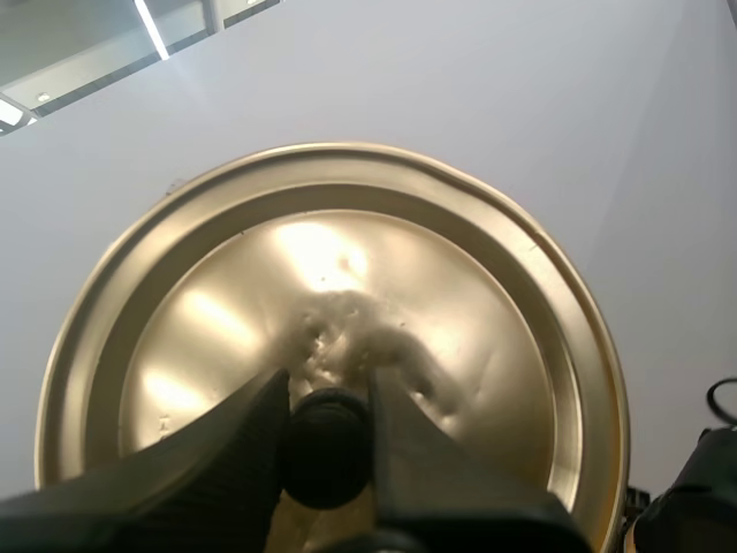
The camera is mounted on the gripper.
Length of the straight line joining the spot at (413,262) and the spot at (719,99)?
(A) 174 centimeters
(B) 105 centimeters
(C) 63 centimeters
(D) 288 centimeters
(C)
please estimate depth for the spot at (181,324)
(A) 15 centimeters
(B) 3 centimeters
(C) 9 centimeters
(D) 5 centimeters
(A)
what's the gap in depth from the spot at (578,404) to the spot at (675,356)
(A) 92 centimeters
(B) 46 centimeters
(B)
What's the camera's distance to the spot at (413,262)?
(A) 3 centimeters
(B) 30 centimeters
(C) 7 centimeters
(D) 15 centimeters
(D)
